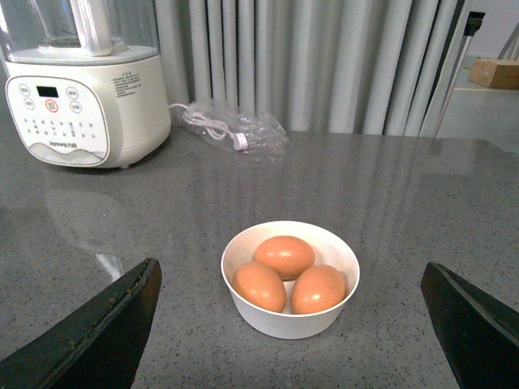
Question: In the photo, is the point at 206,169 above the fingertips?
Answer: Yes.

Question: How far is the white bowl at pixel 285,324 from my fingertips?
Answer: Approx. 0.162 m.

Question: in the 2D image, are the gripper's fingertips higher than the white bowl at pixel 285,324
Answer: Yes.

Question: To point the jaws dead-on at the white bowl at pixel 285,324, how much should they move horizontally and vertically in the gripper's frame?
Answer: 0.011 m to the right / 0.135 m down.

